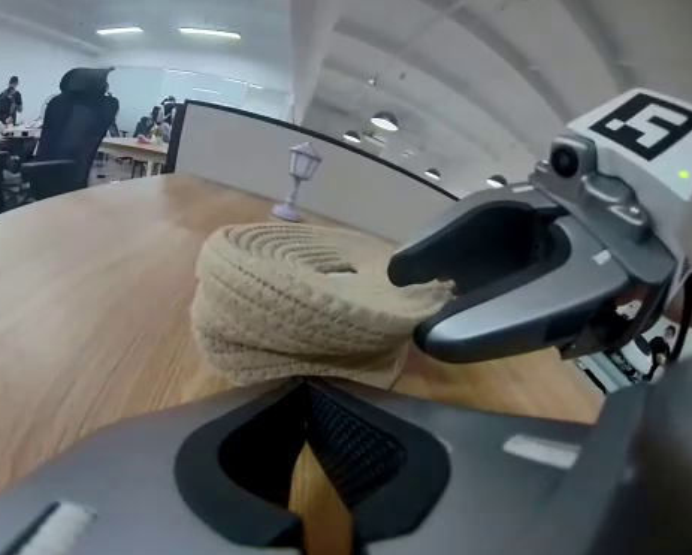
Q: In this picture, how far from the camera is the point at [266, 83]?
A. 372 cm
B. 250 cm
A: A.
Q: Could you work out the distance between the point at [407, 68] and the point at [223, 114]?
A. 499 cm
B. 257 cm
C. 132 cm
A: A.
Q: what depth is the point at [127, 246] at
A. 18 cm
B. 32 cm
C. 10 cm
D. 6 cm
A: A.
